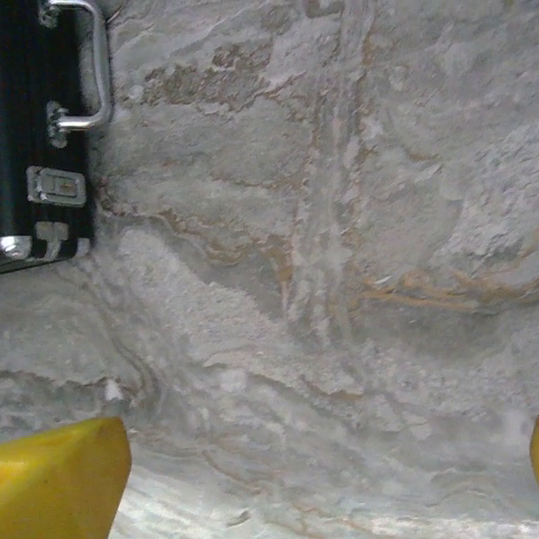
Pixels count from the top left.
lateral gap from the gripper to the metal handle near 61,122:
7.9 inches to the left.
wrist-cam vertical offset from the gripper axis to the black case near 21,62:
2.9 inches up.
the black case near 21,62 L/R of the jaws:
Left.
